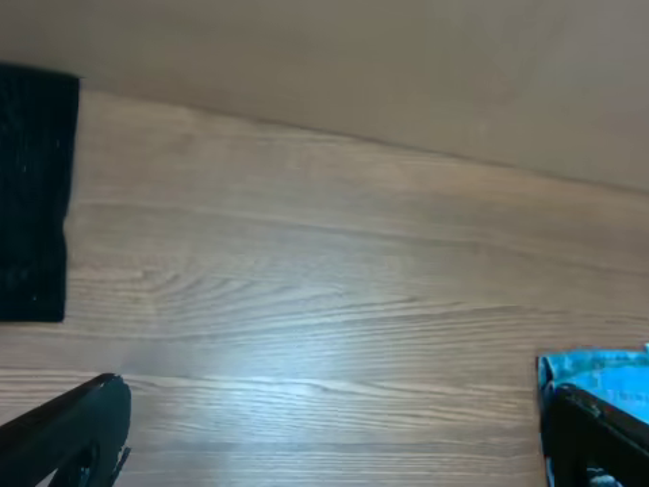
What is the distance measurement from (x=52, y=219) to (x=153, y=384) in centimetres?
21.7

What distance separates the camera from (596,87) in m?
0.600

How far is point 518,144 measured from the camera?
716 mm

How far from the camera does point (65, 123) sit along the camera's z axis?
0.553 meters

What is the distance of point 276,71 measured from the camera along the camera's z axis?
58.1 centimetres

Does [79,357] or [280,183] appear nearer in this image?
[79,357]

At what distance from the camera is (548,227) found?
0.743 m

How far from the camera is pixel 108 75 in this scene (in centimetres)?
59.1

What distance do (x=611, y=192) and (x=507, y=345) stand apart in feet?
1.369

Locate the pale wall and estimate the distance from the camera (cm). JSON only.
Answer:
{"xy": [377, 68], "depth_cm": 57.7}

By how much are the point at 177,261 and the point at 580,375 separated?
0.580 meters

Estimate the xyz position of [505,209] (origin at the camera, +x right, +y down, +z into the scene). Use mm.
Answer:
(307, -59, 733)

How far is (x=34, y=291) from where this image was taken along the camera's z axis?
468 millimetres

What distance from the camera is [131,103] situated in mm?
622

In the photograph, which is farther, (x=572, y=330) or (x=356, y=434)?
(x=572, y=330)

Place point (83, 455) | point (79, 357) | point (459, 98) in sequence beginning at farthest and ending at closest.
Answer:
point (459, 98) > point (79, 357) > point (83, 455)

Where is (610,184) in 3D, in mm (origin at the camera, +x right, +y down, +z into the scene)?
(554, -114, 823)
